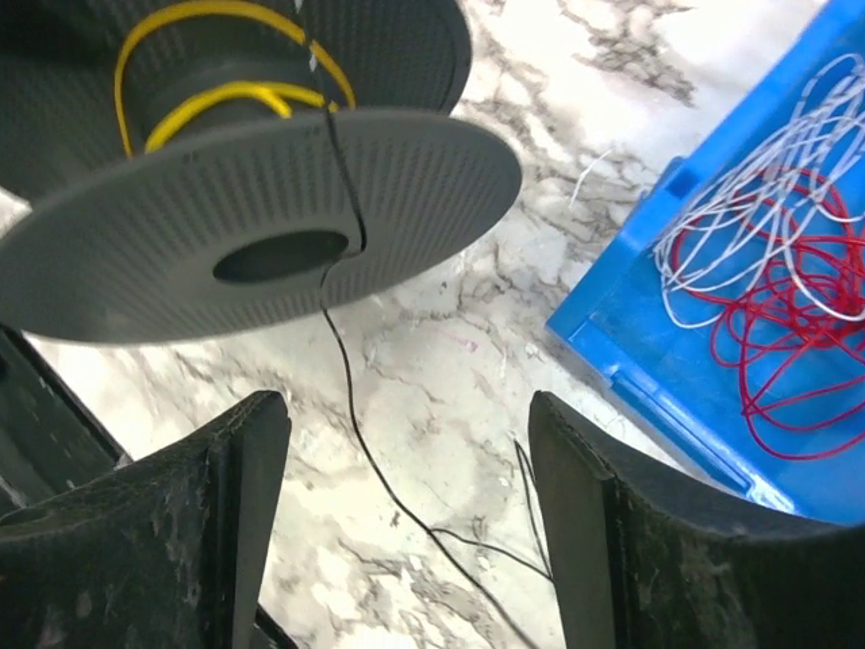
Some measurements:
Should the robot move its gripper left or right to get away from the perforated disc seen at [114, 269]? Answer: right
If the gripper were moved 4 in forward, would its fingertips pass beyond the perforated disc seen at [114, 269]? Reply YES or NO. Answer: YES
